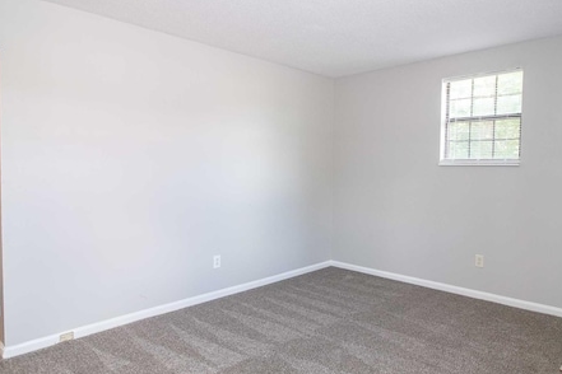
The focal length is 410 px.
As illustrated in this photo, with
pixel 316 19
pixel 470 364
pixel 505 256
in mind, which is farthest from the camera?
pixel 505 256

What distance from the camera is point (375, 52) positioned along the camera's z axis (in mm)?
4046

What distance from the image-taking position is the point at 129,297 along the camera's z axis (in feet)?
11.4

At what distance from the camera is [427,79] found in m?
4.31

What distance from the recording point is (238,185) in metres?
4.26

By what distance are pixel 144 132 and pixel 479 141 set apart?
3.19 m

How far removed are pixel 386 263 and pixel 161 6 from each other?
3553 millimetres

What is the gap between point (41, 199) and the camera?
3.01 meters

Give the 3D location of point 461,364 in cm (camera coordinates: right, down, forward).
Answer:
(121, 119, 265)

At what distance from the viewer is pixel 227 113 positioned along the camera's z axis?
4.12m

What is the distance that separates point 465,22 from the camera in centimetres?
314

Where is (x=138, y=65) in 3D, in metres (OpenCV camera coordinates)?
(-1.17, -1.00, 3.44)

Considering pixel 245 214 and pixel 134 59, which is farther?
pixel 245 214

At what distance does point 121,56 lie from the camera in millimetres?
3356

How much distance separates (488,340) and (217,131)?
2.98 m

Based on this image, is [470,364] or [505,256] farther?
[505,256]

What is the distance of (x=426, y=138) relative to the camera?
14.3 feet

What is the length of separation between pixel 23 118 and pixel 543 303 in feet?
14.7

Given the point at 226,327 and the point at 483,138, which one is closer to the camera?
the point at 226,327

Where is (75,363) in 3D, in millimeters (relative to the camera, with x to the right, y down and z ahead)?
(-1365, 1181, 2780)

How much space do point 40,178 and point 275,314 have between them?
215cm

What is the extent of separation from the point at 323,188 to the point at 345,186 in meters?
0.30

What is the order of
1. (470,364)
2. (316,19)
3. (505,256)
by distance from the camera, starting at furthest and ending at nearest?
(505,256), (316,19), (470,364)
